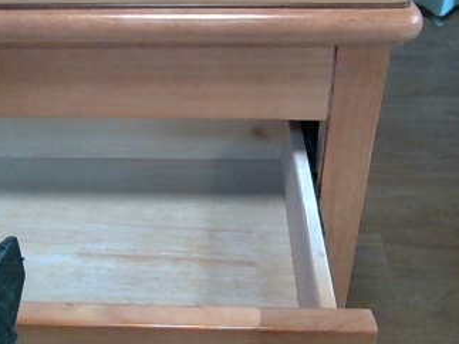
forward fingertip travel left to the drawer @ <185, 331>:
11 cm
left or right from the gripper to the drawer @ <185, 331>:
left
